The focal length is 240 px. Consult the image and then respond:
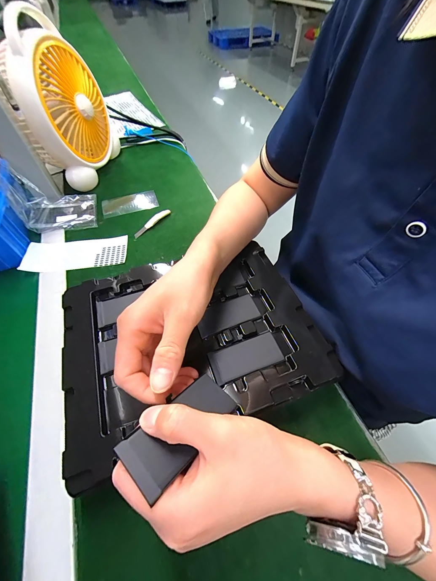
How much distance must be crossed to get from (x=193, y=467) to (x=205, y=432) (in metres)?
0.025

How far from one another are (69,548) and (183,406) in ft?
0.650

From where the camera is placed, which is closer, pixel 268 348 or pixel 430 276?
pixel 430 276

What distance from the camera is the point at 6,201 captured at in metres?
0.365

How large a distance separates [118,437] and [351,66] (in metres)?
0.377

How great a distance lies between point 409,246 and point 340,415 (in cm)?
19.4

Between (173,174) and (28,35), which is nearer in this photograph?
(28,35)

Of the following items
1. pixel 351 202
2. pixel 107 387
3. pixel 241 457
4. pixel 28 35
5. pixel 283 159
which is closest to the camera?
pixel 241 457

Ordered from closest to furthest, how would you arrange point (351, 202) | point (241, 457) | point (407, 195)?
point (241, 457)
point (407, 195)
point (351, 202)

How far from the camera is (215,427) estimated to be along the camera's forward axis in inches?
5.59

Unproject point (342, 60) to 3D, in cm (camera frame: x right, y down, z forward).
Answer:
(10.5, -19.4, 19.5)

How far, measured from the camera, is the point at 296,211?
314mm

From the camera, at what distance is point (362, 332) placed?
8.40 inches

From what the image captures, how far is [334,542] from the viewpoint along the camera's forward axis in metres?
0.146

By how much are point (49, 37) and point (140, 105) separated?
46.6cm

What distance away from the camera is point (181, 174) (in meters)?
0.539

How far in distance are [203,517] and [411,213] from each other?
0.232 m

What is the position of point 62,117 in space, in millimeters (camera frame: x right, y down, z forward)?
(-272, -304, 412)

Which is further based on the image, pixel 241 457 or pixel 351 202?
pixel 351 202

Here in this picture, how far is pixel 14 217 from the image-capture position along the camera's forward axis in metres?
0.382

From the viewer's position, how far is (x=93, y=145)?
548 mm

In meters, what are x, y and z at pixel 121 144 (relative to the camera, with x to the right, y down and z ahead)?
(-0.251, -0.381, 0.610)

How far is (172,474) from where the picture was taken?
0.138 m
